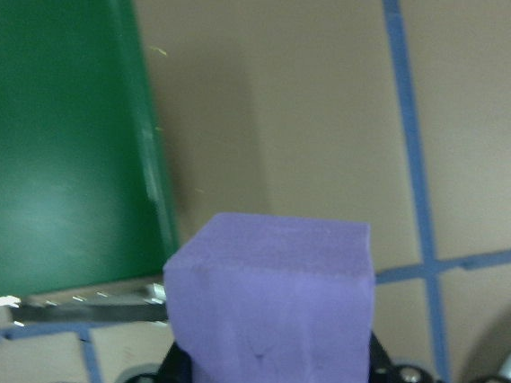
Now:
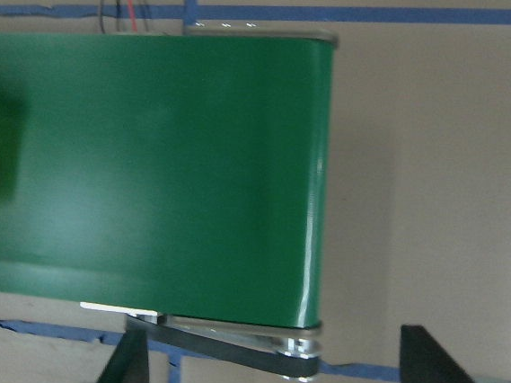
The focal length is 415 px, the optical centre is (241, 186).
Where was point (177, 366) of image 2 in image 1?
[87, 340]
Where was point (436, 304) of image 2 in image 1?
[319, 212]
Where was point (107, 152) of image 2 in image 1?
out of view
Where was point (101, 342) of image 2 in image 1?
[9, 338]
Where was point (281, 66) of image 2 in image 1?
[61, 2]
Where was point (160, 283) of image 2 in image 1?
[6, 266]
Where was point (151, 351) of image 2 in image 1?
[60, 334]
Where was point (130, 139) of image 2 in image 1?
out of view
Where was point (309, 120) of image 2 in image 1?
[107, 54]
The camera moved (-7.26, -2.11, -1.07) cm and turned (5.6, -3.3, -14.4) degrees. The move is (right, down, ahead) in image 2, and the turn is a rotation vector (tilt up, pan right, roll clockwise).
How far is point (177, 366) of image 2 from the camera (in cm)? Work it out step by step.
Match in image 1: (87, 340)
Lens distortion: small
Without the rotation = (87, 340) rotated by (-5.6, 3.3, 14.4) degrees = (70, 342)
Shift in x = 70 - 177 = -107 px
Pixels from centre = 70 - 241 = -171 px
Depth = (focal length * move right - pixels from centre * move ahead) / shift = (415 * (-7.26) - (-171) * (-1.07)) / (-107) = (-3012.9 - 182.97) / (-107) = -3195.87 / (-107) = 29.9 cm
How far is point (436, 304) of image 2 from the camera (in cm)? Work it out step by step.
Match in image 1: (319, 212)
Lens distortion: small
Without the rotation = (319, 212) rotated by (-5.6, 3.3, 14.4) degrees = (331, 275)
Shift in x = 331 - 436 = -105 px
Pixels from centre = 331 - 241 = 90 px
Depth = (focal length * move right - pixels from centre * move ahead) / shift = (415 * (-7.26) - 90 * (-1.07)) / (-105) = (-3012.9 - (-96.3)) / (-105) = -2916.6 / (-105) = 27.8 cm
